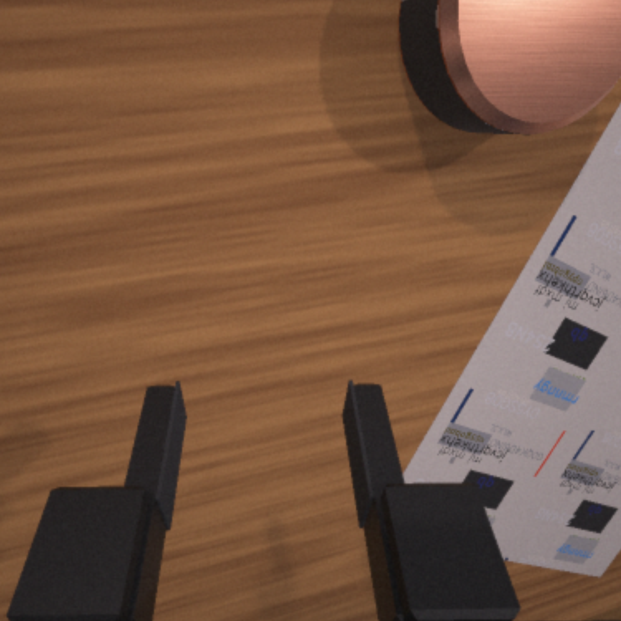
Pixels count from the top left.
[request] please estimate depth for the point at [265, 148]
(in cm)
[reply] Around 17.0cm.
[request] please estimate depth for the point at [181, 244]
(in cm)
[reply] Around 17.4cm.
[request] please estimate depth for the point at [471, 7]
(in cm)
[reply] Around 14.0cm.
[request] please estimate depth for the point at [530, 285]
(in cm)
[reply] Around 23.9cm.
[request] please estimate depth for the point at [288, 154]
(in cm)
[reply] Around 17.4cm.
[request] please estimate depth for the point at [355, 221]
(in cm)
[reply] Around 19.5cm.
